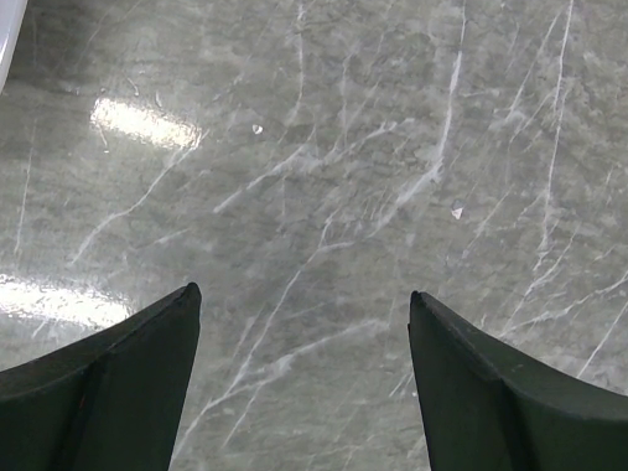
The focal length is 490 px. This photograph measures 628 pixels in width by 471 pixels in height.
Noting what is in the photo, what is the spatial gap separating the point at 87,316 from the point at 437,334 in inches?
11.64

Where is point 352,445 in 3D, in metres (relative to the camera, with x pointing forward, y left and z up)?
(0.407, -0.033, -0.178)

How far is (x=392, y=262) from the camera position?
15.46 inches

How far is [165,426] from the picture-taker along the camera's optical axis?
0.394ft

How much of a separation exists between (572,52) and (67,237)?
42.5cm

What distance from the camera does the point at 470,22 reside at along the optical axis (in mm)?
381

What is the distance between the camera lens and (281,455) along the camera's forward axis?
0.392 meters

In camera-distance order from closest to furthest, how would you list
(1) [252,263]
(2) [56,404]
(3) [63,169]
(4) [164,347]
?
(2) [56,404], (4) [164,347], (3) [63,169], (1) [252,263]

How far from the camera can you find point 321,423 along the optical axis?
0.397 m

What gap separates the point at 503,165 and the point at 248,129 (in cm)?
21.5

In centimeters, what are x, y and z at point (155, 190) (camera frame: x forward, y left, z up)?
(33.9, 11.0, 3.1)

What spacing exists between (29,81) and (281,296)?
223 mm

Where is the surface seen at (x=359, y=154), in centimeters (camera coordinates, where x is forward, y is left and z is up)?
(37.3, -3.5, 6.2)

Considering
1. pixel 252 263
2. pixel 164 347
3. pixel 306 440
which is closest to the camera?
pixel 164 347

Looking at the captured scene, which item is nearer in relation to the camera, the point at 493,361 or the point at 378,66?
the point at 493,361

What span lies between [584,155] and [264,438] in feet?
1.205

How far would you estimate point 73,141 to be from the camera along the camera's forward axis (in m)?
0.322

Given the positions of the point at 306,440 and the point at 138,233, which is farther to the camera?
the point at 306,440

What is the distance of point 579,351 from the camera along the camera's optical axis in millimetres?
456

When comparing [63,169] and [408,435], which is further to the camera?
[408,435]

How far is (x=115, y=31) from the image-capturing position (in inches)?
12.55

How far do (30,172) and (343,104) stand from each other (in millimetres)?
220

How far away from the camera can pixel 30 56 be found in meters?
0.309
